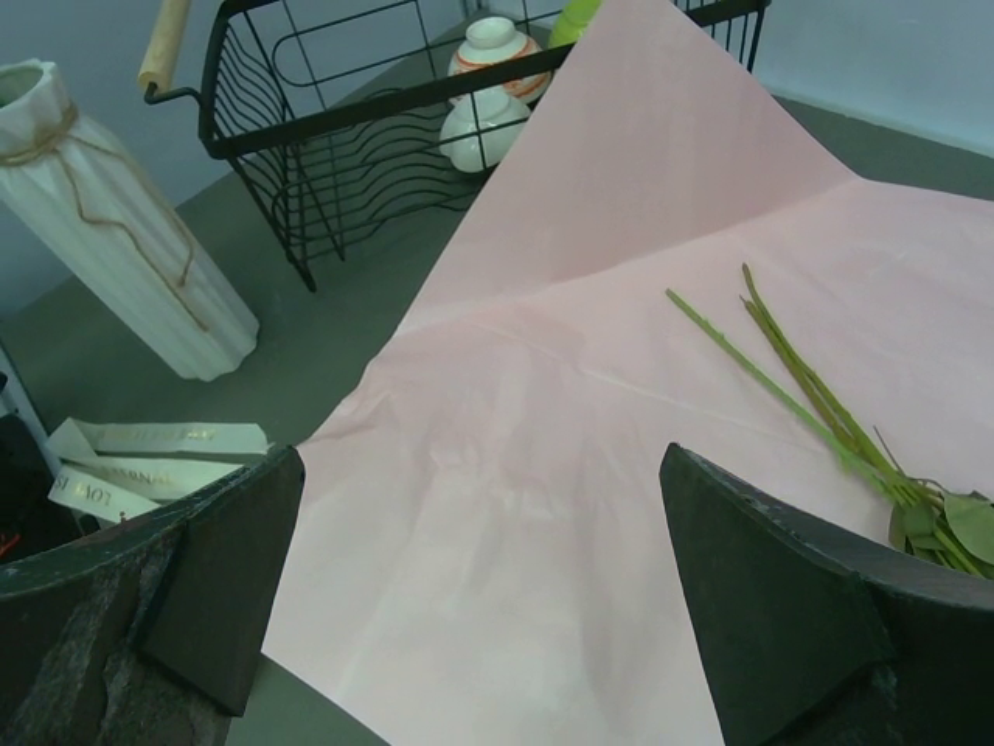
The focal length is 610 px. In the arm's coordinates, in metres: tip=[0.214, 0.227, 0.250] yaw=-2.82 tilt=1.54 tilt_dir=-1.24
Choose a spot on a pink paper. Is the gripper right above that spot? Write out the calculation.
Pink paper: pixel (482, 591)
Spot straight below the gripper: (564, 679)
Offset right in the image ≈ -0.046 m
Offset up in the image ≈ 0.050 m
Image right, in the arm's axes = (cos(yaw), sin(yaw)) = (cos(-2.82), sin(-2.82)) = (-0.949, -0.316)
Image up, in the arm's axes = (-sin(yaw), cos(yaw)) = (0.316, -0.949)
Move = offset right · image right + offset up · image up = -0.046 · (-0.949, -0.316) + 0.050 · (0.316, -0.949) = (0.059, -0.033) m
New position = tip + move = (0.214, 0.227) + (0.059, -0.033) = (0.273, 0.194) m
Distance to move = √(0.059² + (-0.033)²) = 0.068 m
Lined up (within 0.02 m)? 0.068 ≥ 0.02, so no
